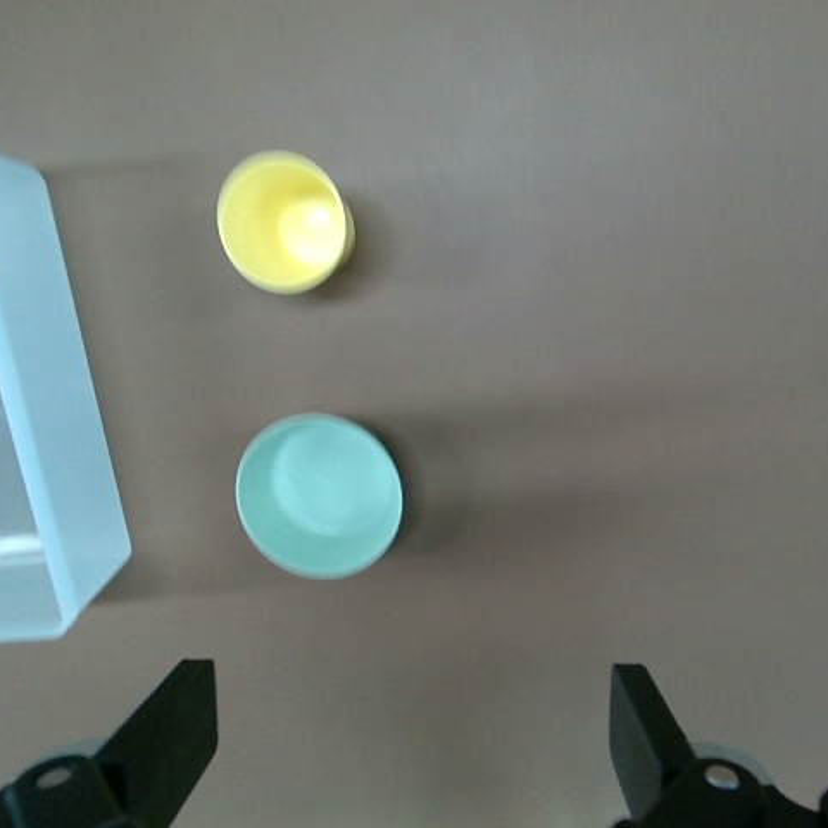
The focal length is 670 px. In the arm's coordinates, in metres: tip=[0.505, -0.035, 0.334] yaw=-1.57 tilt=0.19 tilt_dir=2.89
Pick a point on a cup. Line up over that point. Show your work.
Cup: pixel (283, 214)
Going straight down, the gripper lands at: (466, 378)
Offset right in the image: about -0.124 m
Offset up in the image: about 0.120 m
Image right, in the arm's axes = (cos(yaw), sin(yaw)) = (cos(-1.57), sin(-1.57)) = (0.001, -1.000)
Image up, in the arm's axes = (-sin(yaw), cos(yaw)) = (1.000, 0.001)
Move = offset right * image right + offset up * image up = -0.124 * (0.001, -1.000) + 0.120 * (1.000, 0.001) = (0.120, 0.124) m
New position = tip + move = (0.505, -0.035) + (0.120, 0.124) = (0.625, 0.089) m
Length of the move = sqrt(0.120^2 + 0.124^2) = 0.173 m
Lined up before moving (within 0.02 m)? 0.173 >= 0.02, so no
